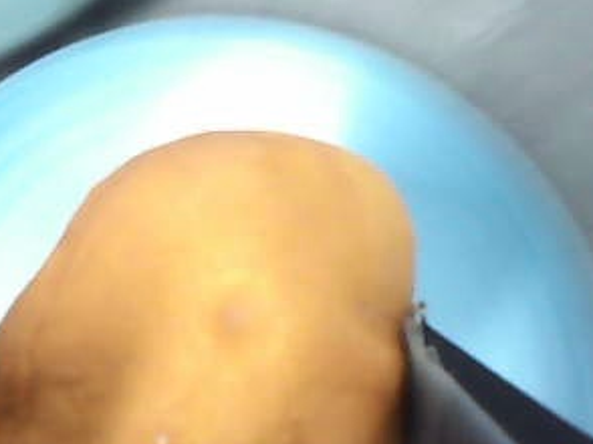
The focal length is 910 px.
Would you say pixel (589, 291) or pixel (241, 364) is farther from the camera? pixel (589, 291)
What's the camera depth reading for pixel (164, 21) in millimetres? 258
Need to know the nearer one: pixel (400, 386) or pixel (168, 17). pixel (400, 386)
Can you estimate how far pixel (400, 245) is from pixel (241, 364) in millimetres? 41
In terms of depth, which comes first from the camera: pixel (370, 134) or pixel (400, 245)? pixel (400, 245)
